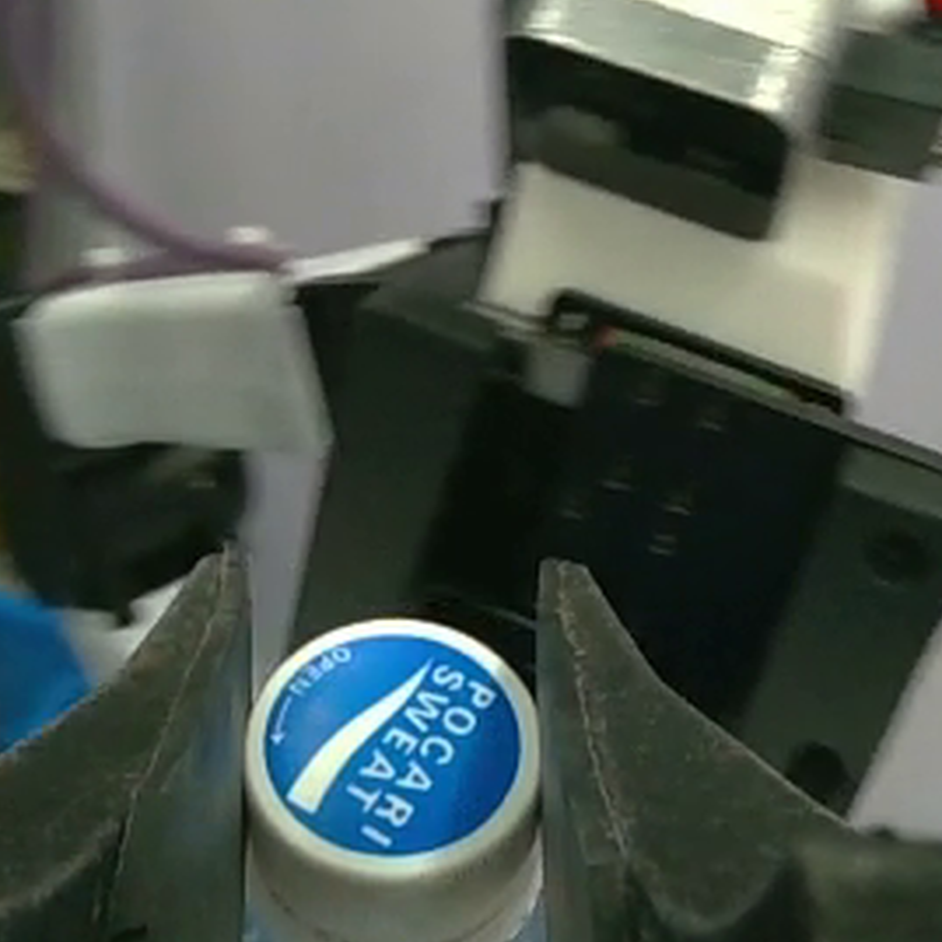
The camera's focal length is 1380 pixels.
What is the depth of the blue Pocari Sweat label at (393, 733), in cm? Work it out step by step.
Real size ≈ 2.2 cm
Edge pixels: (393, 635), (393, 856)
Apparent size = 856 - 635 = 221 px
Distance from the camera = focal length × real size / apparent size = 1380 × 2.2 / 221 = 13.7 cm
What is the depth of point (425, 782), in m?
0.127
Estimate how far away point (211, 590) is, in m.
0.132
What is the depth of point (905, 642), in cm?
18.5
